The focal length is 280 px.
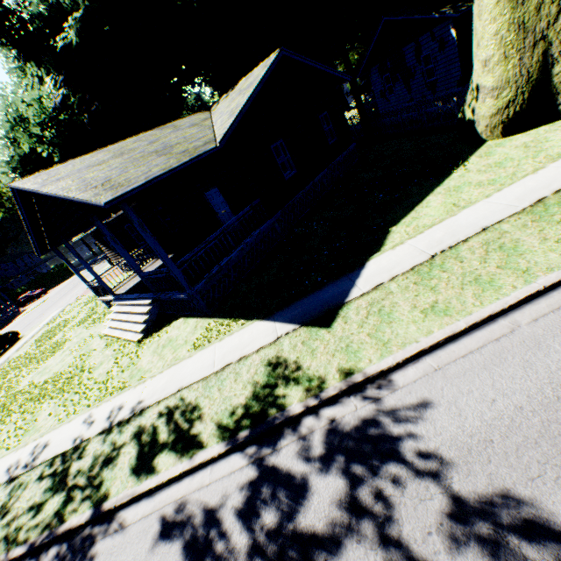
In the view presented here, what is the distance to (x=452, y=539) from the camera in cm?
276

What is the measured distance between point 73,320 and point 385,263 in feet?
70.1

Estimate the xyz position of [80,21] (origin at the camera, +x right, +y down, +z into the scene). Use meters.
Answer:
(-12.62, -16.32, 17.67)

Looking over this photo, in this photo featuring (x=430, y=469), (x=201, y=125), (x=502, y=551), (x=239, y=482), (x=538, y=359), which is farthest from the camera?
(x=201, y=125)

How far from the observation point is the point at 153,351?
9391mm

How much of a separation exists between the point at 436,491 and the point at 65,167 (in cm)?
1379

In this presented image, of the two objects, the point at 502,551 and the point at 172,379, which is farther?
the point at 172,379

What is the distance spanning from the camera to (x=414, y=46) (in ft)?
59.6

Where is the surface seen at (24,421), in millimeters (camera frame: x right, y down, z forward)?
(-8853, 4875, 9719)

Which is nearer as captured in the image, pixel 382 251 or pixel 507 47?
pixel 382 251

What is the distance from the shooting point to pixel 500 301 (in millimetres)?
4574

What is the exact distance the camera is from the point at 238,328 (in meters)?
7.81

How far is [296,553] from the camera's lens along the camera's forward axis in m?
3.24

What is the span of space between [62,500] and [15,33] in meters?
29.8

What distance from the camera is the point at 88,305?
70.3 feet

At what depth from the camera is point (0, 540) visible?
548 cm

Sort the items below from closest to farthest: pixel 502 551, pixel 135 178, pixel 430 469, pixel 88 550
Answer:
pixel 502 551 < pixel 430 469 < pixel 88 550 < pixel 135 178

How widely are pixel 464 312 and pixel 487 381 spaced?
1.29 metres

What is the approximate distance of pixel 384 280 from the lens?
255 inches

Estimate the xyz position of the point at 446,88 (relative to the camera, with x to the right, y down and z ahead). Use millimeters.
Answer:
(10354, -11993, 17484)

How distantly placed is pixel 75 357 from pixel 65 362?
0.78m

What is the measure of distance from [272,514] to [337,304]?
13.4ft
